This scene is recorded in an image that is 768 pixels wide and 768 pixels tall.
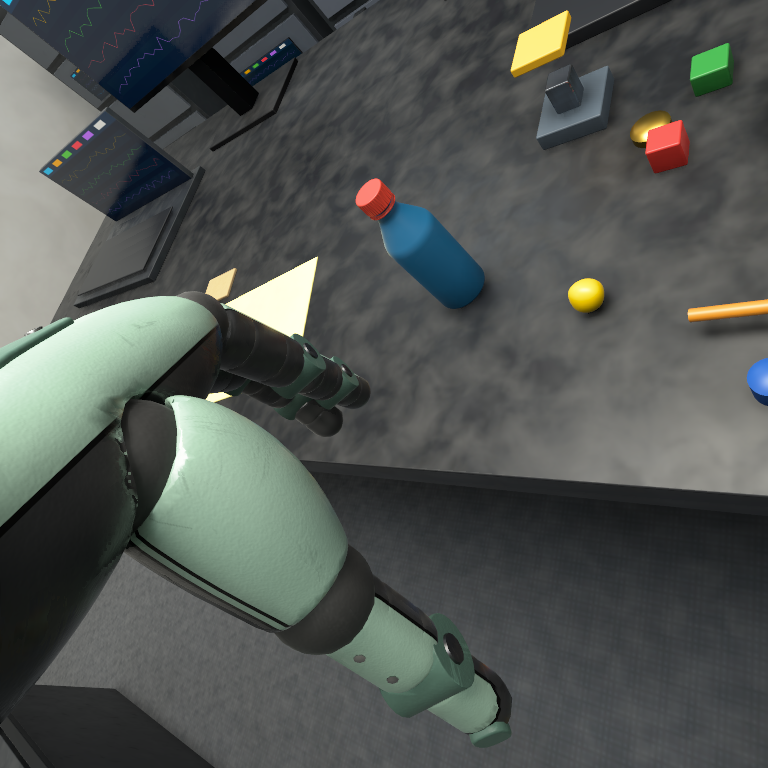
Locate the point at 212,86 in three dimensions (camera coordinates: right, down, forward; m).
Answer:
(-0.387, -0.672, 1.250)

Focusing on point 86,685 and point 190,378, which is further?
point 86,685

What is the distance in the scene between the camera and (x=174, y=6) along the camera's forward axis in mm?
1064

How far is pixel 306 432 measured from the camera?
667 mm

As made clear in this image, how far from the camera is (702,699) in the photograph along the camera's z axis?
0.912 m

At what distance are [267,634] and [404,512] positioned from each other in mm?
561

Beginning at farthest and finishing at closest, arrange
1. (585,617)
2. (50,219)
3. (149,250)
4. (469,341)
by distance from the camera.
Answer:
(50,219) > (149,250) > (585,617) > (469,341)

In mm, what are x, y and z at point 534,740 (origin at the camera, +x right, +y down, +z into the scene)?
(284, 673, 1044)

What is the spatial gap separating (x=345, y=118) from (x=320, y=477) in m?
1.086

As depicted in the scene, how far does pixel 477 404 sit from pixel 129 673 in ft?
6.523

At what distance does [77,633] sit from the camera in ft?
7.472

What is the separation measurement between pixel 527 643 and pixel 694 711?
0.307 meters

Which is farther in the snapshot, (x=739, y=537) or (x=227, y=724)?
(x=227, y=724)

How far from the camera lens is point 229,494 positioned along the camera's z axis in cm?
7.5

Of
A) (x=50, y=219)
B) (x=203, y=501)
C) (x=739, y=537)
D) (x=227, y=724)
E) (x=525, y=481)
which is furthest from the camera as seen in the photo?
(x=50, y=219)

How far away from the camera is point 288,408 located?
18.0 cm

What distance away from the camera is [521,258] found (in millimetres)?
563

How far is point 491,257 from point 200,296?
51.2cm

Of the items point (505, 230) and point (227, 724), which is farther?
point (227, 724)

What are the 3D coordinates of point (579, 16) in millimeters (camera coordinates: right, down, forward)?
(227, -426, 641)

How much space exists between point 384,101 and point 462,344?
21.45 inches

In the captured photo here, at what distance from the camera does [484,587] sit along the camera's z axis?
1.236m

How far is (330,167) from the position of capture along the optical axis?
926mm
